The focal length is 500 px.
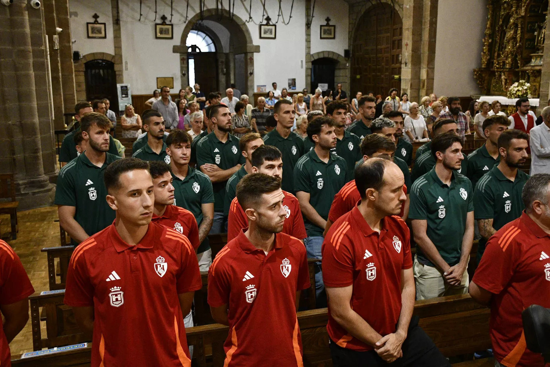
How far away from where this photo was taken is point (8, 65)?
808 cm

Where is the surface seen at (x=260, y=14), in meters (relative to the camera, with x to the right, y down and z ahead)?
(-0.54, -6.41, 19.06)

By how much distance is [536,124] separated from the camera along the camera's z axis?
893 cm

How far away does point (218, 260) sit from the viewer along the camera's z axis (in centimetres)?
249

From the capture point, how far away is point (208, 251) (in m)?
3.96

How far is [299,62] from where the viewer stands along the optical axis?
65.7 feet

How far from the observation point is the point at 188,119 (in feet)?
33.2

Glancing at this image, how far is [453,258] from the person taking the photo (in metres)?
3.73

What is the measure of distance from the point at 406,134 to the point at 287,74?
38.5 feet

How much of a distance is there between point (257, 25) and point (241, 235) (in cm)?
1775

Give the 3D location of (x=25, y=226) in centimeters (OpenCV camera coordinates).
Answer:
(-375, 65, 755)

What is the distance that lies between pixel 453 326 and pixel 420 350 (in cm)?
75

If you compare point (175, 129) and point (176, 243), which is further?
point (175, 129)

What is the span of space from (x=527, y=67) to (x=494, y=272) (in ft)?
42.3

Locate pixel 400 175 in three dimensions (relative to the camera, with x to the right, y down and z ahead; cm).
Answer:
(65, -4, 261)

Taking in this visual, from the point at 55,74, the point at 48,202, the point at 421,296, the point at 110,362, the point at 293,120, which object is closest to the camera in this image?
the point at 110,362

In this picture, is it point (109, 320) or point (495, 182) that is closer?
point (109, 320)

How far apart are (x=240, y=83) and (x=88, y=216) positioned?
17.3 meters

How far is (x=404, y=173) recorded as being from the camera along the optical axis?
4.65 metres

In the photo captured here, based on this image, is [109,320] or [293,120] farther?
[293,120]

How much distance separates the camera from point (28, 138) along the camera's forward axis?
8469mm

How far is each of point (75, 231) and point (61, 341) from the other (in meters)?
0.80

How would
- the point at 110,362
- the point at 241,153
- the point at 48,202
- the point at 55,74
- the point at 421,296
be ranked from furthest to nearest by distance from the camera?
the point at 55,74 → the point at 48,202 → the point at 241,153 → the point at 421,296 → the point at 110,362
